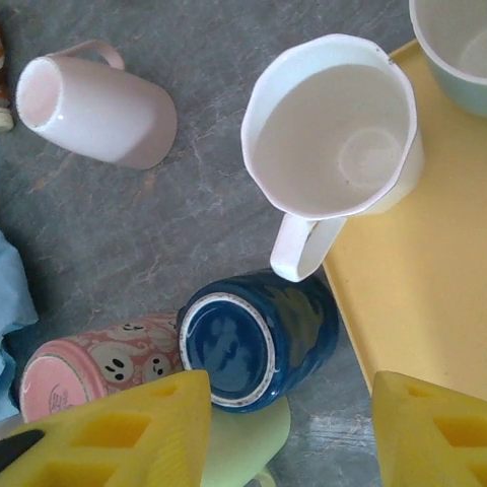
(1) To widen the gap between the shiny pink mug @ (78, 369) and the white mug @ (333, 144) by moving only the shiny pink mug @ (78, 369), should it be shoved left or right in the image?
(1) right
(2) left
Solution: 2
(2) Should a planner that only sees the left half of the picture be able to grasp the white mug @ (333, 144)?
(1) no
(2) yes
Solution: 1
(3) Should the camera swing left or right to carry the shiny pink mug @ (78, 369) away from the centre of the view?
(1) right
(2) left
Solution: 1
(4) Plotting raw top-origin pixel (x, y) centers on a standard y-up chart, which point sits nearer the chart's bottom, the shiny pink mug @ (78, 369) or the white mug @ (333, 144)?
(1) the shiny pink mug
(2) the white mug
Solution: 2
